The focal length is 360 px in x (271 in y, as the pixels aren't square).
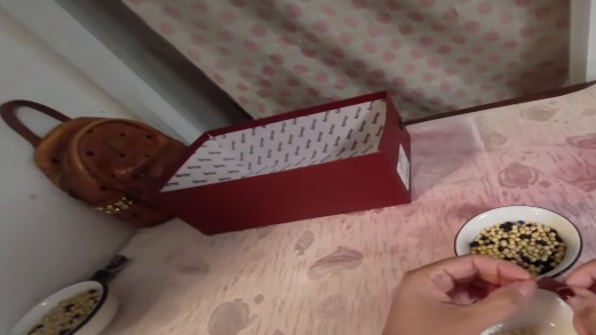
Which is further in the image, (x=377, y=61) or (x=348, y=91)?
(x=348, y=91)

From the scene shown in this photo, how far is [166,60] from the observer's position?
0.942 metres

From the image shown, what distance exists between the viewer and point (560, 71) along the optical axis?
0.613 meters

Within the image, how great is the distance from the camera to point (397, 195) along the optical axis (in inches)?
17.44

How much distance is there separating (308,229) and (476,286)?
0.934ft

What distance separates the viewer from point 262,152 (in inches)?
27.30

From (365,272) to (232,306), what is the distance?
16.5 centimetres

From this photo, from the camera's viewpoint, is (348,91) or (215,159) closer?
(215,159)

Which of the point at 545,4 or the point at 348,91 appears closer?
the point at 545,4

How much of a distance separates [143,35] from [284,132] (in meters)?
0.475

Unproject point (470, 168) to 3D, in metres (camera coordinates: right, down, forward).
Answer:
(0.230, -0.003, 0.448)

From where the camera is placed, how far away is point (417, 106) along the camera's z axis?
75.6 centimetres

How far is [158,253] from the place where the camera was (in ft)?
2.008

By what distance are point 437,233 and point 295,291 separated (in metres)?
0.181

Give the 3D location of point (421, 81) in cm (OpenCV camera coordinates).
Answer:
(24.3, -23.0, 70.3)

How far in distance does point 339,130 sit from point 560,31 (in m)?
0.455

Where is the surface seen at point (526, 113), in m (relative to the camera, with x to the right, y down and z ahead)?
(0.357, -0.122, 0.507)

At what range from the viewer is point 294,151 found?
0.674 metres

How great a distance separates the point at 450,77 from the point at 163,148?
565 millimetres

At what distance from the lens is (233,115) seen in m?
1.010

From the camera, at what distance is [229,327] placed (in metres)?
0.409
